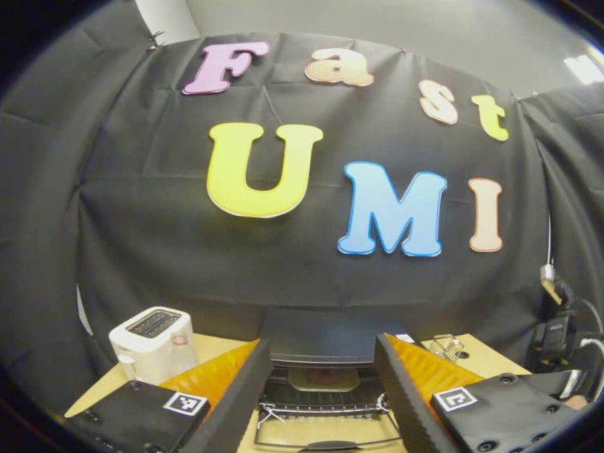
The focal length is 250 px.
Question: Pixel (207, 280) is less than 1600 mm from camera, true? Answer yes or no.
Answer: Yes

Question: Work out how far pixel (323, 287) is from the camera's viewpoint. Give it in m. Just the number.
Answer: 0.697

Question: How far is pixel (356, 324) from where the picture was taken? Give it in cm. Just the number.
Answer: 50.6

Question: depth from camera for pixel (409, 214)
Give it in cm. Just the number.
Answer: 70.9

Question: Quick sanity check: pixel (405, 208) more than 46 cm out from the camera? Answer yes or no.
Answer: Yes

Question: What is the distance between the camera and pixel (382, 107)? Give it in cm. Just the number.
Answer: 70.9

